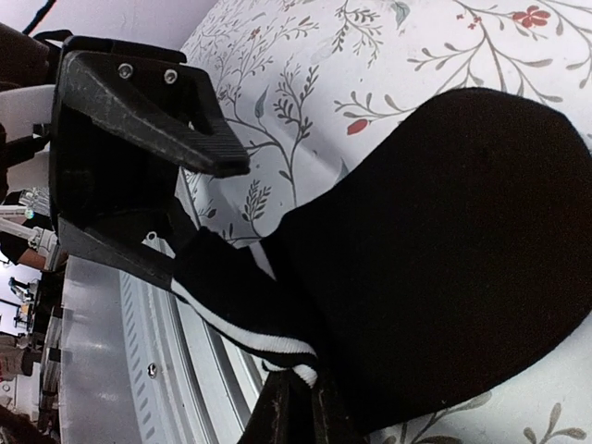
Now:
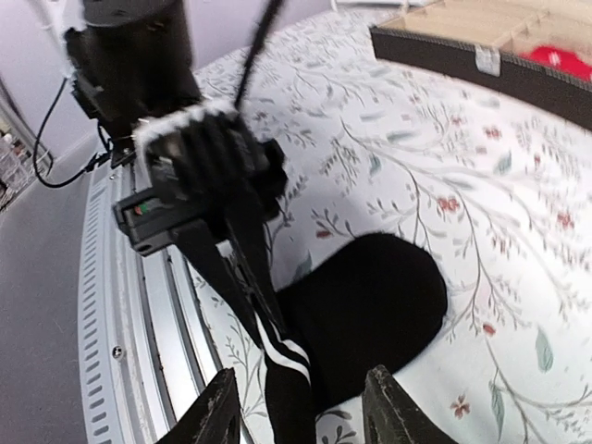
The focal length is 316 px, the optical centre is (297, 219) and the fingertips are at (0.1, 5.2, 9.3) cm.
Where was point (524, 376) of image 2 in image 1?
out of view
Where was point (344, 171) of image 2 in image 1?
[363, 36]
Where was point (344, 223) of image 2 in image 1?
[383, 99]
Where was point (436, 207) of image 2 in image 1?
[514, 27]
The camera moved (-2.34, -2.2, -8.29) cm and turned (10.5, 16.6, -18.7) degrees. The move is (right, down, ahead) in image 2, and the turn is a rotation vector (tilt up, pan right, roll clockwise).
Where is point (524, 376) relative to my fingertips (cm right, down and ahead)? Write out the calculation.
In image 1: out of view, so can't triangulate
Depth ≈ 11.9 cm
Right of the camera ≈ 11.7 cm
Down from the camera ≈ 8.1 cm
Offset = (right, down, depth) - fingertips = (11.7, 8.1, 11.9) - (0.1, 5.2, 9.3) = (11.6, 2.9, 2.6) cm
Between the fingers? no
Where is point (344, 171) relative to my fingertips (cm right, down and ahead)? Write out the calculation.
In image 1: (363, 36)
Lens distortion: too large to triangulate
Depth ≈ 25.5 cm
Right of the camera = (x - centre x) · depth / focal length = (344 - 297) · 25.5 / 316 = 3.8 cm
Down from the camera = (y - centre y) · depth / focal length = (171 - 219) · 25.5 / 316 = -3.9 cm
Offset = (right, down, depth) - fingertips = (3.8, -3.9, 25.5) - (0.1, 5.2, 9.3) = (3.7, -9.1, 16.2) cm
Between the fingers? no
